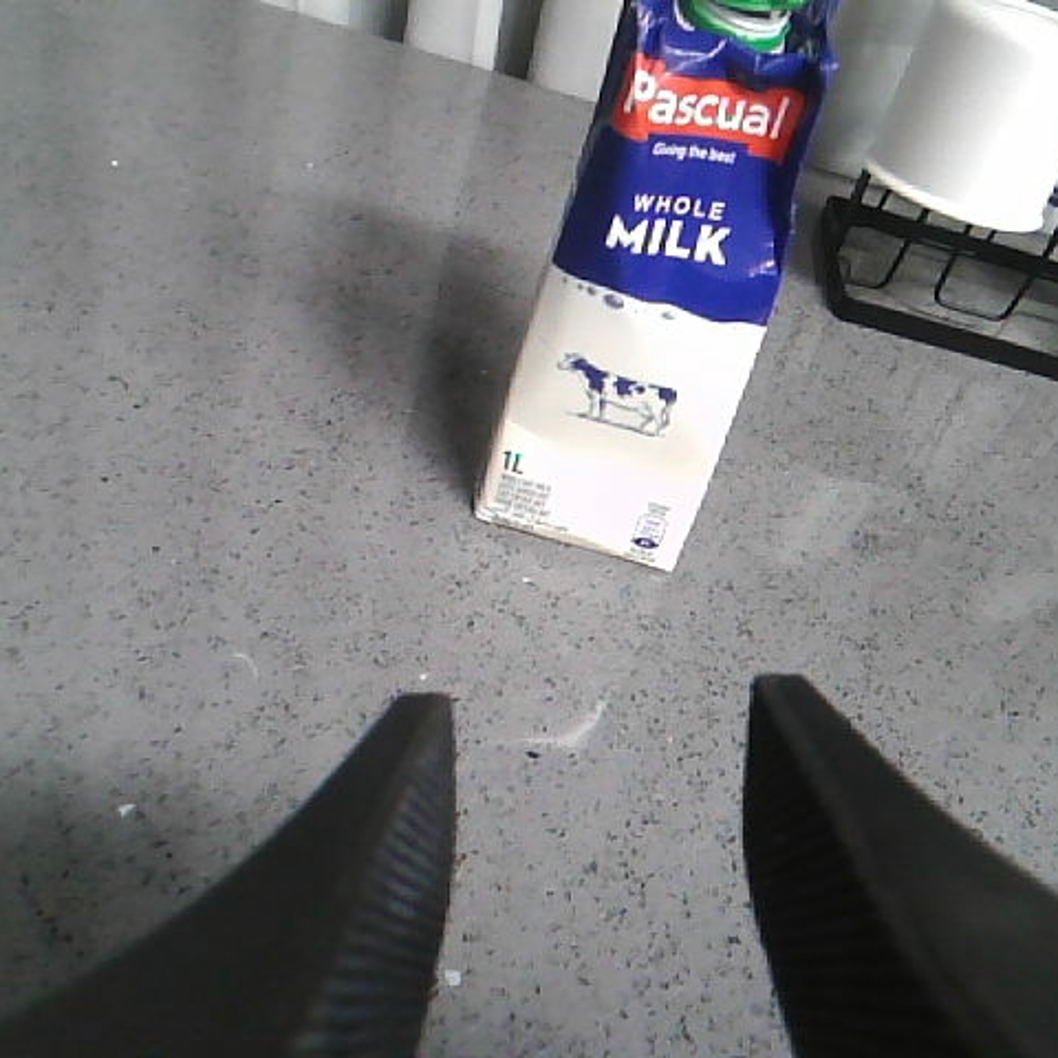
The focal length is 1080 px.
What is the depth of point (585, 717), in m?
0.324
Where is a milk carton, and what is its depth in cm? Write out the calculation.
Location: (662, 281)
Endpoints: (562, 230), (775, 295)
Apparent size = √((775 − 562)² + (295 − 230)²) = 223 px
True size ≈ 6.4 cm
Depth = focal length × true size / apparent size = 1080 × 6.4 / 223 = 31.0 cm
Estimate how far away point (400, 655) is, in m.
0.322
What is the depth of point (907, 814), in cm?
8.6
